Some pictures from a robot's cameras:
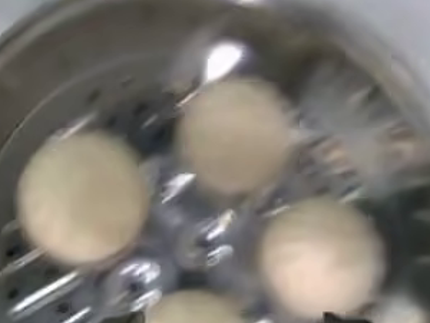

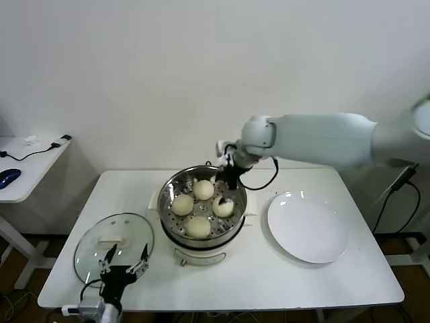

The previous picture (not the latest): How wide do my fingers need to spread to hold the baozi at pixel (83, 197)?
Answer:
77 mm
